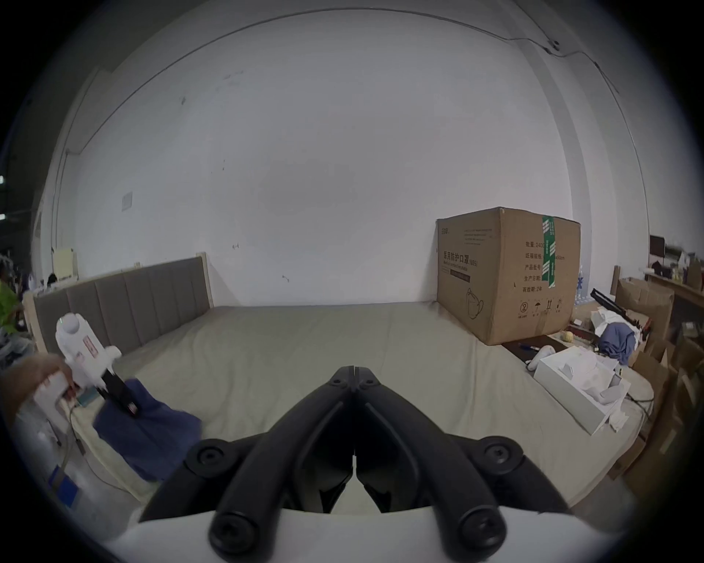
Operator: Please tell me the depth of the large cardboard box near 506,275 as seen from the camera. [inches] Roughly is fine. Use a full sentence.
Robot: The range from the camera to the large cardboard box near 506,275 is 23 in.
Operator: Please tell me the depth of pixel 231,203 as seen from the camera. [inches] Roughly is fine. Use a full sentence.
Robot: The range from the camera to pixel 231,203 is 45 in.
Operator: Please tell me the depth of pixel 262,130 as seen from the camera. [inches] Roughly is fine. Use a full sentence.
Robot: The range from the camera to pixel 262,130 is 42 in.
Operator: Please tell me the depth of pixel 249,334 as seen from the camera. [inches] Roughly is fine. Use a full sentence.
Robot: The range from the camera to pixel 249,334 is 33 in.
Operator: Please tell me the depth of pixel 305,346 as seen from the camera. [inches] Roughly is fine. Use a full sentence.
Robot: The range from the camera to pixel 305,346 is 29 in.
